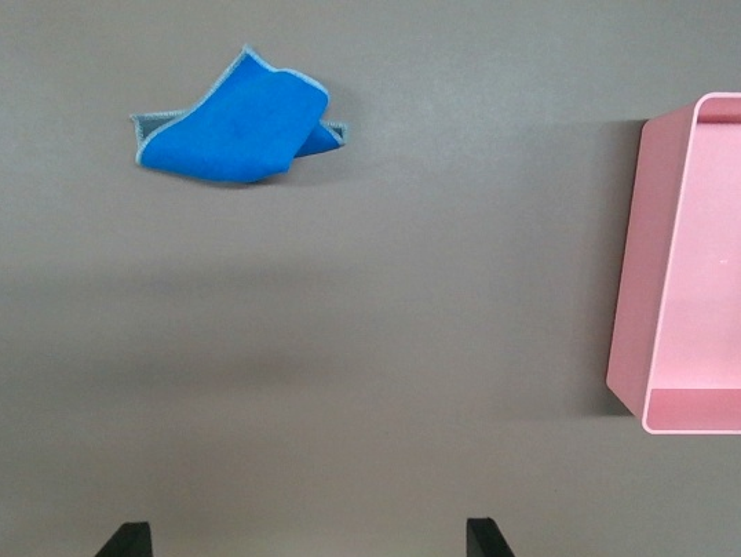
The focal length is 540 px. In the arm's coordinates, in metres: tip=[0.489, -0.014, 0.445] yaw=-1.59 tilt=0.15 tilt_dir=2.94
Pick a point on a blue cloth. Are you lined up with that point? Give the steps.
Blue cloth: pixel (254, 123)
Spot straight below the gripper: (344, 282)
Error right in the picture: about -0.086 m
Error up in the picture: about 0.164 m
Picture right, in the arm's axes = (cos(yaw), sin(yaw)) = (cos(-1.59), sin(-1.59)) = (-0.019, -1.000)
Picture up, in the arm's axes = (-sin(yaw), cos(yaw)) = (1.000, -0.019)
Move = error right * picture right + error up * picture up = -0.086 * (-0.019, -1.000) + 0.164 * (1.000, -0.019) = (0.166, 0.083) m
New position = tip + move = (0.489, -0.014) + (0.166, 0.083) = (0.655, 0.069) m
Distance to move = sqrt(0.166^2 + 0.083^2) = 0.186 m
Lined up (within 0.02 m)? 0.186 >= 0.02, so no
